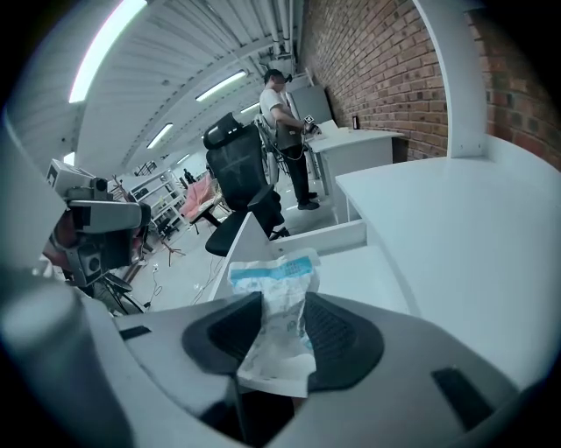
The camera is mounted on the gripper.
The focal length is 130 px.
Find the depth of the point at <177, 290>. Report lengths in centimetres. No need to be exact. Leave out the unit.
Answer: 145
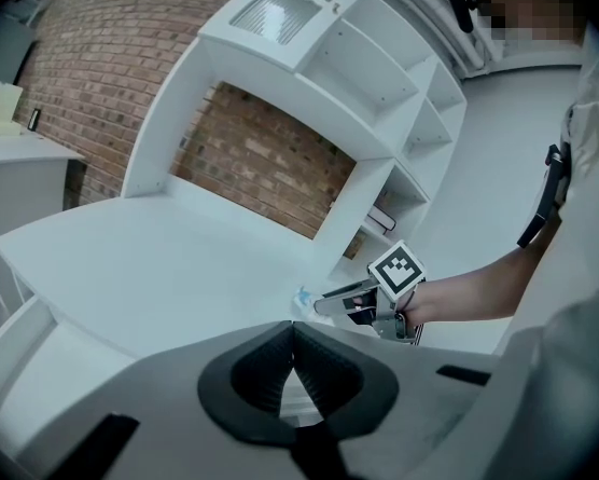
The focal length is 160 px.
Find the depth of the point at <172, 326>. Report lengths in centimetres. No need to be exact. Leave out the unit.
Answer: 16
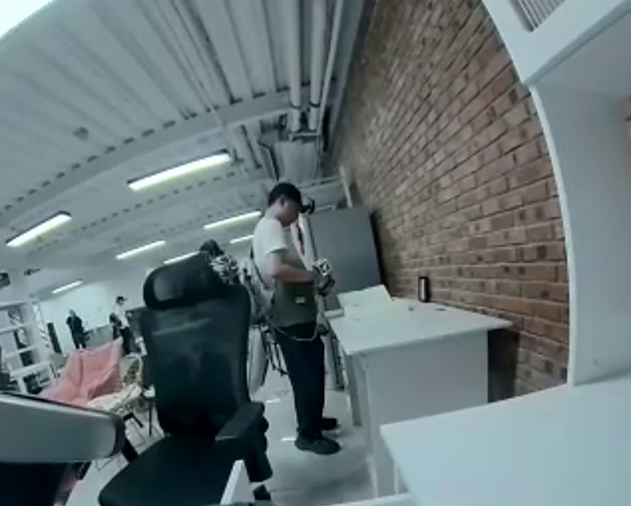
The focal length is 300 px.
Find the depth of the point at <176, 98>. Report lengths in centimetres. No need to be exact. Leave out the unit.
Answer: 275
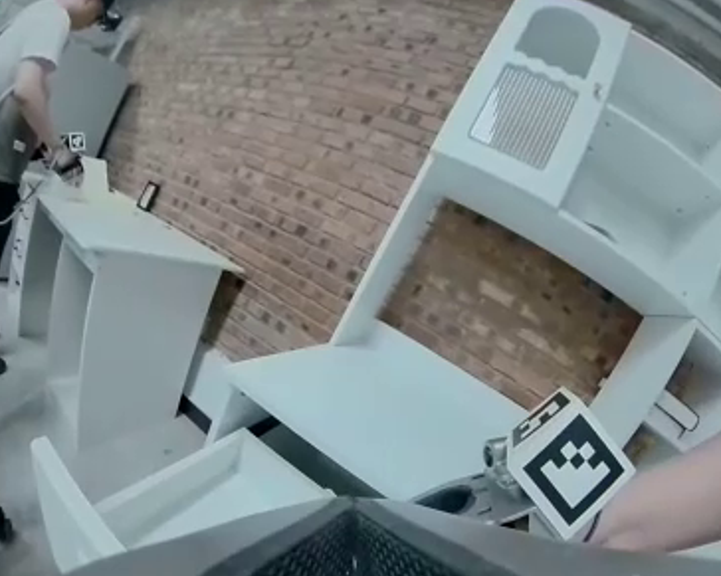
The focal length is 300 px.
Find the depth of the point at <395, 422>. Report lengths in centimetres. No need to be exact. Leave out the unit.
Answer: 47
